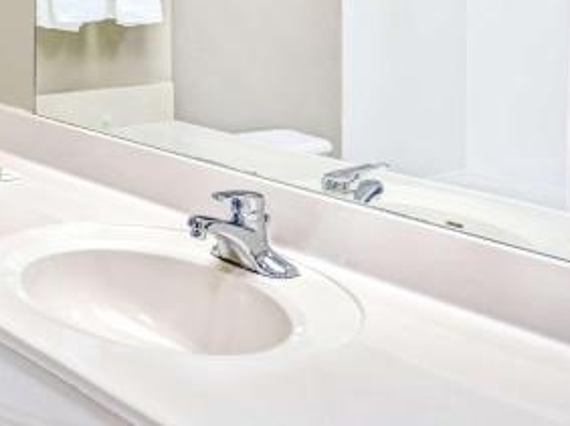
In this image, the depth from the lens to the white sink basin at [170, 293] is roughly 2.09 m.
